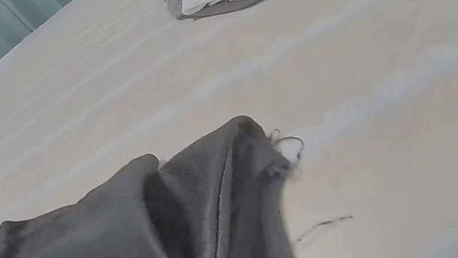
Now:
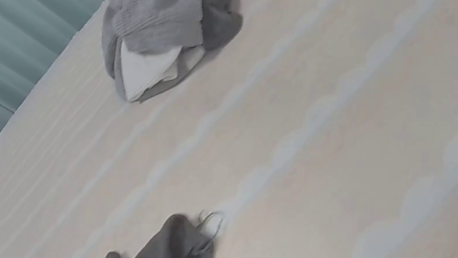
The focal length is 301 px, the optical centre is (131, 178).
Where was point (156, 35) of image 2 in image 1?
out of view
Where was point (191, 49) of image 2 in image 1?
out of view
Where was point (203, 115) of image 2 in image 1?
[280, 37]
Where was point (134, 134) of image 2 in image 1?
[182, 48]
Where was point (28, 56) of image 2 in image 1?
out of view
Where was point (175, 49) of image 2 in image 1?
out of view
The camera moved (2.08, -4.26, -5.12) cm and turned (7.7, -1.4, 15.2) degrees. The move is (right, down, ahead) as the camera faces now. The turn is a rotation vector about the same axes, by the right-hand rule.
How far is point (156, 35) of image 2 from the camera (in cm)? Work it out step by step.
Same point in image 1: out of view, so can't triangulate
Estimated depth ≈ 25.4 cm
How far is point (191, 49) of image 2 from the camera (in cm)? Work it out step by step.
Same point in image 1: out of view, so can't triangulate
Estimated depth ≈ 27.8 cm
